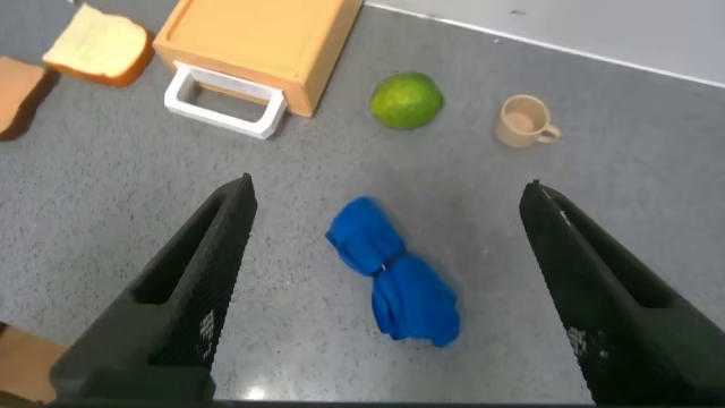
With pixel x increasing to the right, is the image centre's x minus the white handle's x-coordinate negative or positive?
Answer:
positive
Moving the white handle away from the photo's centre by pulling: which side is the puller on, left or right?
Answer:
left
